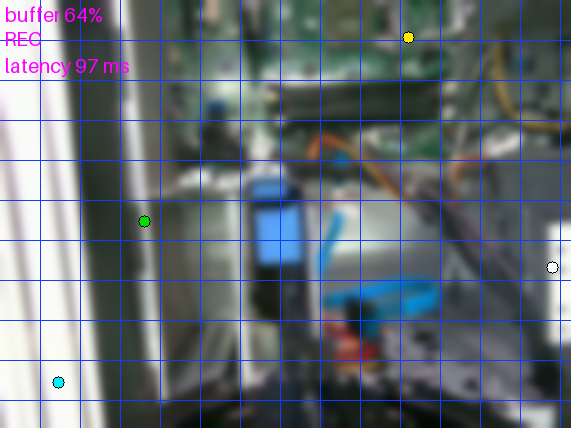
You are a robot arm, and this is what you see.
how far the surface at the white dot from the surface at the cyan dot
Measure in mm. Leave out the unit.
407
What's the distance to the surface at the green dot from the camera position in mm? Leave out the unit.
160
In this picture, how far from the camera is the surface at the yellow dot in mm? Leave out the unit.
307
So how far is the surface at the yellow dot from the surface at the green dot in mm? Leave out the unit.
277
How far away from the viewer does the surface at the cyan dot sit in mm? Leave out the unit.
335
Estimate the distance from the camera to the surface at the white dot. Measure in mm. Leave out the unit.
174
